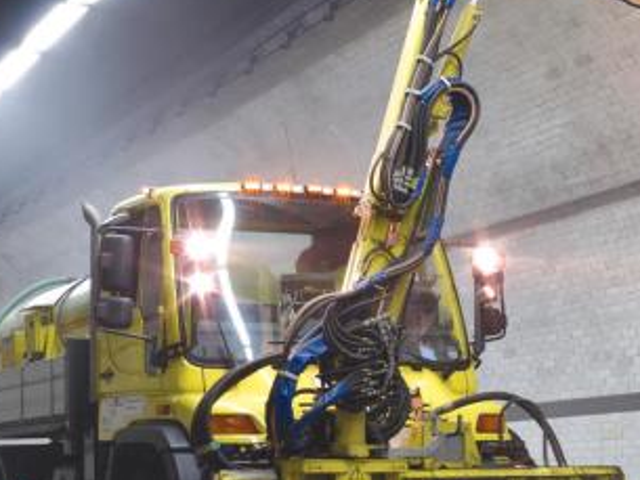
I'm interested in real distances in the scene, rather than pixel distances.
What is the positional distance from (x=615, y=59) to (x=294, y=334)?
5556 mm

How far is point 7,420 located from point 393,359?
4571 millimetres

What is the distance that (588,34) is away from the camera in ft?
46.6

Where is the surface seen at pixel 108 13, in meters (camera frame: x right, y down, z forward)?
(-2.12, -2.28, 17.00)

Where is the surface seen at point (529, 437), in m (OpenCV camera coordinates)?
(2.16, 2.03, 17.36)

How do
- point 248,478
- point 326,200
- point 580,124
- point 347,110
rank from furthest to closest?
point 347,110 → point 580,124 → point 326,200 → point 248,478

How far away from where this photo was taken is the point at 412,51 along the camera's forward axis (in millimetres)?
10285

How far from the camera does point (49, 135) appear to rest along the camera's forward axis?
22537 millimetres

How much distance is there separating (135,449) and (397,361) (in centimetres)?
183

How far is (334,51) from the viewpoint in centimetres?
1722

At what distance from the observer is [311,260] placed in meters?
11.0

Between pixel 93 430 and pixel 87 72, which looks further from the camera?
pixel 87 72

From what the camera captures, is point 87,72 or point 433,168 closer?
point 433,168

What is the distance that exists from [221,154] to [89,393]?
987 cm

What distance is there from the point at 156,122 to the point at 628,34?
877cm

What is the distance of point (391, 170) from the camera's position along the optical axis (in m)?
10.0

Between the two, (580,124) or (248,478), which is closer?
(248,478)

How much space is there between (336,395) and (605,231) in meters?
6.83

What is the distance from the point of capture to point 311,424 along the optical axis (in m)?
9.48

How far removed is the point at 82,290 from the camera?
1253 cm

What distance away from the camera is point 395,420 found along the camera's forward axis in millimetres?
9684

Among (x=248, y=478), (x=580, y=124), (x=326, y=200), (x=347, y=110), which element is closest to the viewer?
(x=248, y=478)

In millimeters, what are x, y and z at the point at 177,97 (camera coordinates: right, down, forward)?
(-1714, -1719, 20372)
